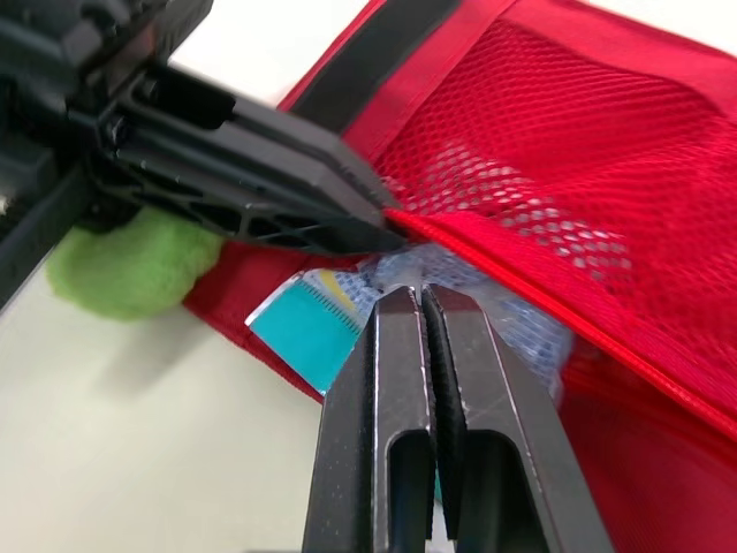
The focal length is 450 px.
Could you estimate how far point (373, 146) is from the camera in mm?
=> 152 millimetres.
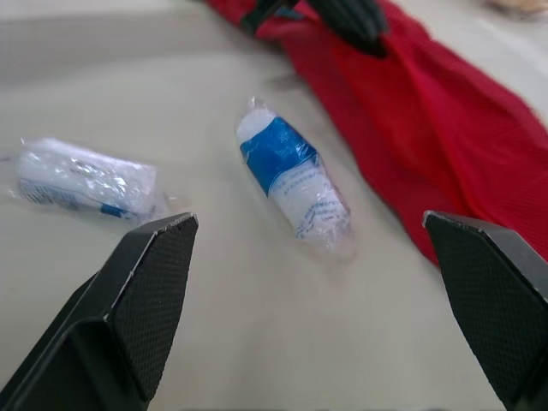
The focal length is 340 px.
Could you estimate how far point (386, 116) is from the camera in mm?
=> 228 millimetres.
